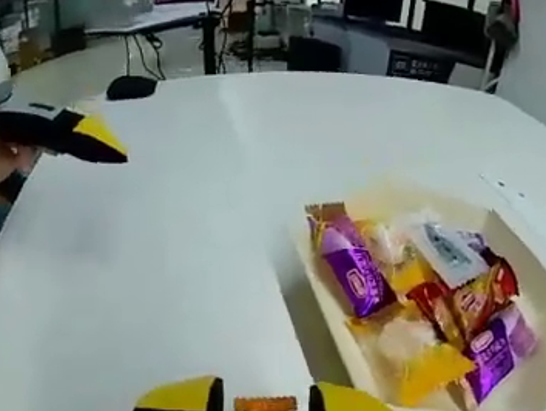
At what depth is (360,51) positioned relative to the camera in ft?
7.125

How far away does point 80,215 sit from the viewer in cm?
26.6

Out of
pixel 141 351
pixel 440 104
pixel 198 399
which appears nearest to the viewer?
pixel 198 399

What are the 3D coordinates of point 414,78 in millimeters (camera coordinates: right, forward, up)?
(980, 1999, 901)

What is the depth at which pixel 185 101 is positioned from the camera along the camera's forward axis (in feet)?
1.663

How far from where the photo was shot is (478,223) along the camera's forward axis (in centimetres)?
25.5

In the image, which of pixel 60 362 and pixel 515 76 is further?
pixel 515 76

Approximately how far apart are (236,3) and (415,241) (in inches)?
187.85

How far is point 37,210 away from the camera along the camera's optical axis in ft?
0.884

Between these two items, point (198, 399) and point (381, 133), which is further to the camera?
point (381, 133)

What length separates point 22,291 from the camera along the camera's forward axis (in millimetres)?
192

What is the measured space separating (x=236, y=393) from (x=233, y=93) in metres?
0.490

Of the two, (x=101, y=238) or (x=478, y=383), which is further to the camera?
(x=101, y=238)

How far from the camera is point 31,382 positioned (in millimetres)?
138

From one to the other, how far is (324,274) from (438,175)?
25.1 cm

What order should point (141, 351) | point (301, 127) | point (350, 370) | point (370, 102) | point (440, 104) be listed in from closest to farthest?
point (350, 370) → point (141, 351) → point (301, 127) → point (370, 102) → point (440, 104)

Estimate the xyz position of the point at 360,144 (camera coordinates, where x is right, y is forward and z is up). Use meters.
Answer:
(0.111, 0.403, 0.079)

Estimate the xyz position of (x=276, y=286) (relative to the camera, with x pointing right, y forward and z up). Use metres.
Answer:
(0.003, 0.217, -0.055)

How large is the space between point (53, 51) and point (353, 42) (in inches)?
191.58

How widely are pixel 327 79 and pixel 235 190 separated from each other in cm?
45.7

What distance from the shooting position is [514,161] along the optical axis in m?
0.430

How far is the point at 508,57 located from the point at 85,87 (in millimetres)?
4074

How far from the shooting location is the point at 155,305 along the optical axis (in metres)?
0.198
